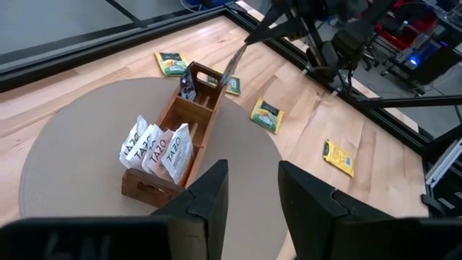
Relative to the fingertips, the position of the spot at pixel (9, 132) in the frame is higher.
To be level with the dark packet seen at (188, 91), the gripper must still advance 0.302 m.
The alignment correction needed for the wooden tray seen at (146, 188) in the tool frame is 0.112 m to the left and 0.100 m down.
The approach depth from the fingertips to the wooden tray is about 0.138 m.
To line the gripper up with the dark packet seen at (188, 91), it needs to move 0.087 m to the left.
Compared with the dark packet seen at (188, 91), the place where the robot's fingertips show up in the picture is lower.
